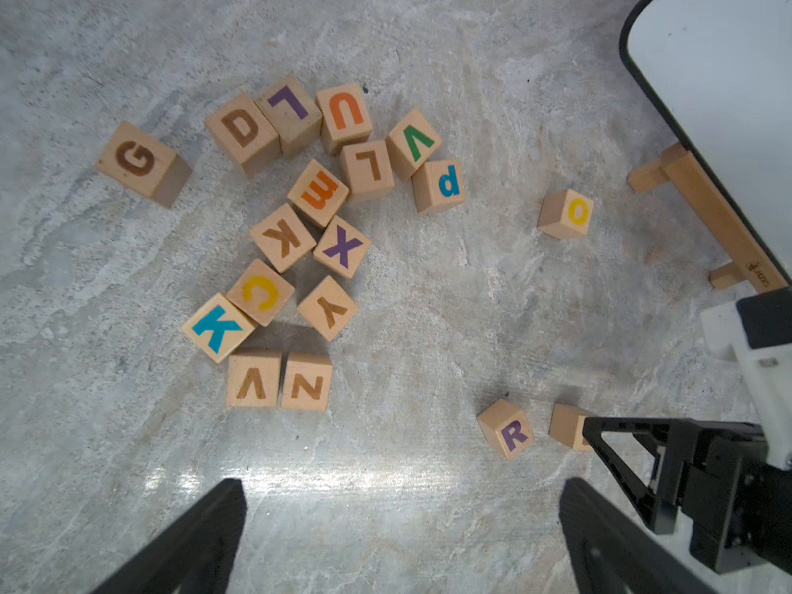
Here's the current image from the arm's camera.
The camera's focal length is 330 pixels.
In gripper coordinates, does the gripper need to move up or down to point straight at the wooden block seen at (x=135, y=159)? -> In the end effector's frame, the vertical direction toward the wooden block seen at (x=135, y=159) is up.
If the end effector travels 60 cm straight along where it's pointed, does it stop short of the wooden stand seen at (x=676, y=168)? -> no
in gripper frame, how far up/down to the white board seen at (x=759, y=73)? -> The up/down move of the end effector in its own frame that lines it up with the white board seen at (x=759, y=73) is 11.8 cm up.
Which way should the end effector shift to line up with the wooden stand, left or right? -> The lateral correction needed for the wooden stand is to the right.
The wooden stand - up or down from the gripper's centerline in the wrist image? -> To be aimed dead at the wooden stand, I should move in my camera view up.
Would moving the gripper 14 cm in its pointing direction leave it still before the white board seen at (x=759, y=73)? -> yes
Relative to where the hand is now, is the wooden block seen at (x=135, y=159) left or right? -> To line up with the wooden block seen at (x=135, y=159), the gripper must shift left.
